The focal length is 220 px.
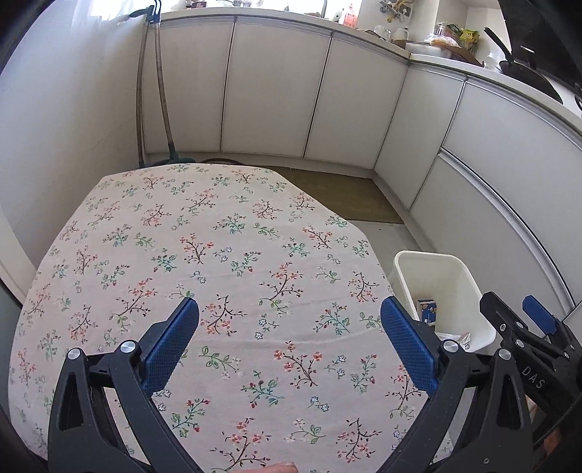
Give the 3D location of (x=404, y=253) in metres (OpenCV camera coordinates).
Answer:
(0.212, 0.028, 0.383)

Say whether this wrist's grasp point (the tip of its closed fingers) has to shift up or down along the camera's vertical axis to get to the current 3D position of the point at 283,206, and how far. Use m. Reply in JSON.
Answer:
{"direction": "up", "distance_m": 0.096}

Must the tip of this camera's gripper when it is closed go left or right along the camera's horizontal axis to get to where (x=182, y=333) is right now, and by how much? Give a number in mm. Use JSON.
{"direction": "left", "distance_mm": 48}

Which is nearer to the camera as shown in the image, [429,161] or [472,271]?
[472,271]

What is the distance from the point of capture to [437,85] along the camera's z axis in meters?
0.599

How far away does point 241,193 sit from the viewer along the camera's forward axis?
422 mm

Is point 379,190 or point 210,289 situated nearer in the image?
point 210,289

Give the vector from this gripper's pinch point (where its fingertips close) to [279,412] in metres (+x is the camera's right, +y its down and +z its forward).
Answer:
(-0.012, 0.141, 0.046)

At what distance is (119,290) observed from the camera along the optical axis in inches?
9.10

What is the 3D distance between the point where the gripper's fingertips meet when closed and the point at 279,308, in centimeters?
14.9

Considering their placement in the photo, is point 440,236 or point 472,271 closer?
point 472,271

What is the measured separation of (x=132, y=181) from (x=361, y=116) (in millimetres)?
979

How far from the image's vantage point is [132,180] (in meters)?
0.392

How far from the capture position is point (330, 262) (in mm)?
341

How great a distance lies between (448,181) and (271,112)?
0.771m

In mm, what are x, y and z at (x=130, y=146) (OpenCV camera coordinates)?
(-667, -378, 697)

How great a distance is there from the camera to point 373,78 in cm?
78.9

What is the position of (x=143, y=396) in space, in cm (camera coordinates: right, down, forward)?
(-4.1, 4.4, 4.0)

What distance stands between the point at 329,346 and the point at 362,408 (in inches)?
3.47

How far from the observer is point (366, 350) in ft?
0.798

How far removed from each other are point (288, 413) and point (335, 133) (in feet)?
3.529

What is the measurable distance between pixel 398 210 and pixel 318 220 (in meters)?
0.748

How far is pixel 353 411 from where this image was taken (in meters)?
0.184

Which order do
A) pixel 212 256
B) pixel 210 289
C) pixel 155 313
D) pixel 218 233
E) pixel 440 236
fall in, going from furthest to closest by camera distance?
pixel 440 236, pixel 218 233, pixel 212 256, pixel 210 289, pixel 155 313

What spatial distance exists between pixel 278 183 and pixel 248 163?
657mm

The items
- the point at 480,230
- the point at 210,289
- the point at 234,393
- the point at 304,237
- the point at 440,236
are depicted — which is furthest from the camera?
the point at 440,236

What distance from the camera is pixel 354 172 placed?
1.168 meters
